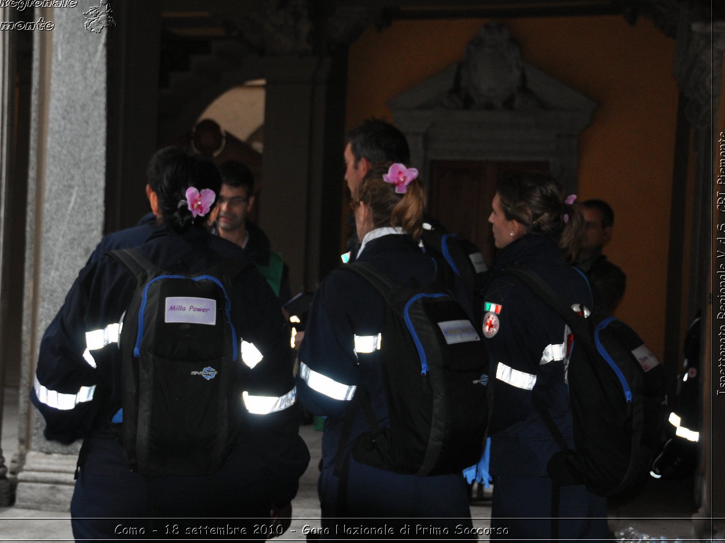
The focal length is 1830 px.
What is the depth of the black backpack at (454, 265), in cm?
713.3
